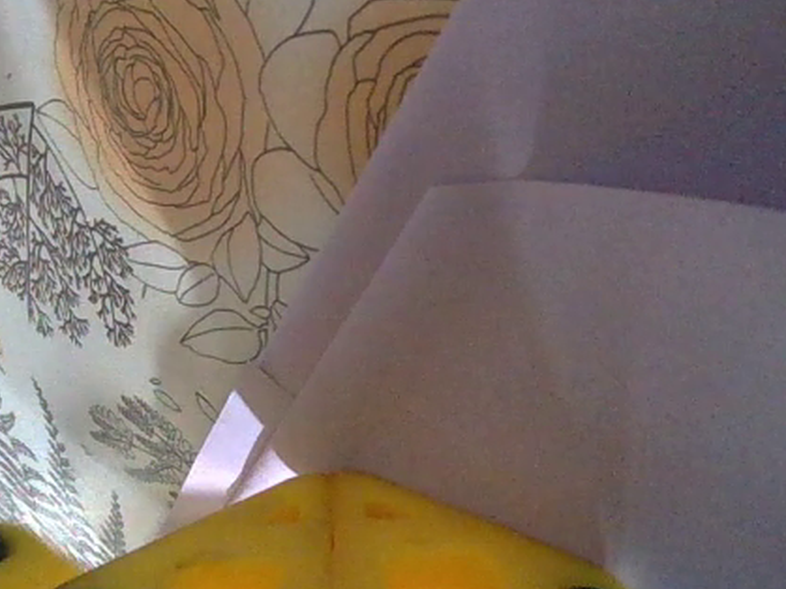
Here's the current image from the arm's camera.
the paper at (638,269) depth ... 2.3 inches
lateral and vertical end effector move to the paper at (638,269) ... right 0.9 inches, up 1.8 inches
